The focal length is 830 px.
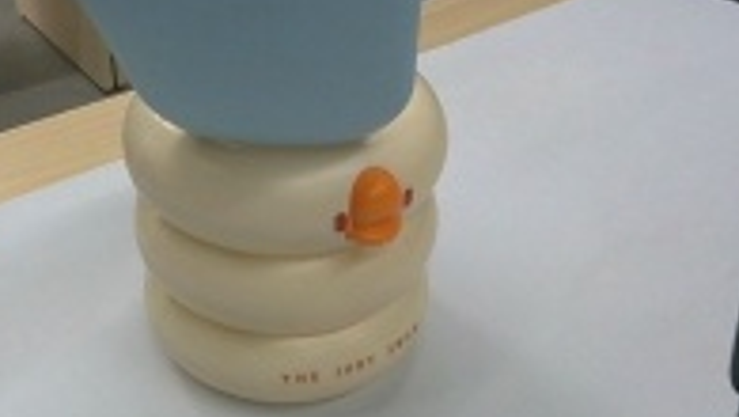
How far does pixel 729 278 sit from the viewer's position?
1.183 feet

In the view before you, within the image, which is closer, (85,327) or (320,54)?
(320,54)

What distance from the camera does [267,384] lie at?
270 millimetres

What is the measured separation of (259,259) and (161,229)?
0.114ft

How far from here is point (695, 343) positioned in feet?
1.078

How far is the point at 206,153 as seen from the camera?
232mm

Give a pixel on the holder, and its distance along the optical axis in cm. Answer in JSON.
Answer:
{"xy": [286, 267], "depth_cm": 24.5}

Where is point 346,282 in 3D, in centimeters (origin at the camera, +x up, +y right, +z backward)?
(-2.2, -0.8, -25.3)

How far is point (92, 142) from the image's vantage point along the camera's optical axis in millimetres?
456

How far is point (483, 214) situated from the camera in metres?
0.387

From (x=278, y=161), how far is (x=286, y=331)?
5.9 centimetres

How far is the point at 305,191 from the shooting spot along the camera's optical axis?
0.229 metres

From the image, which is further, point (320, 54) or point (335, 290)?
point (335, 290)

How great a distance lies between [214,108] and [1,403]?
147 mm

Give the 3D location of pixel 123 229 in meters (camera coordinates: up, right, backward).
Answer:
(-0.009, -0.110, -0.357)

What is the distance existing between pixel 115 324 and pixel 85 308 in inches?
0.65

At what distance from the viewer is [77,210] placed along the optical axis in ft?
1.205
